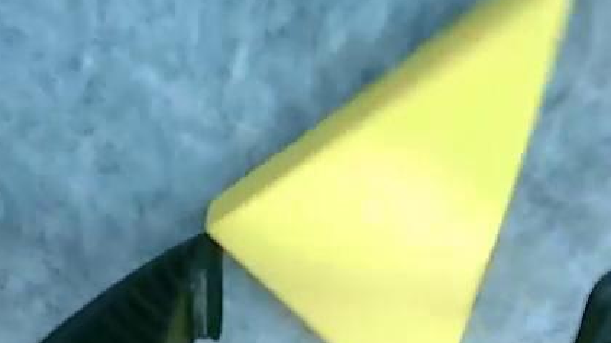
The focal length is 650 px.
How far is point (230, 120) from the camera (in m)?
0.108
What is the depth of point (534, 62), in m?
0.090
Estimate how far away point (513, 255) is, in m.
0.121
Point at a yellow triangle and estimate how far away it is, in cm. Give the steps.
Pixel: (368, 223)
Edges: (309, 324), (552, 60)
Size in pixels = √((552 - 309)² + (324 - 60)²) = 359 px
True size ≈ 5.7 cm
Distance = focal length × true size / size in pixels = 650 × 5.7 / 359 = 10.3 cm
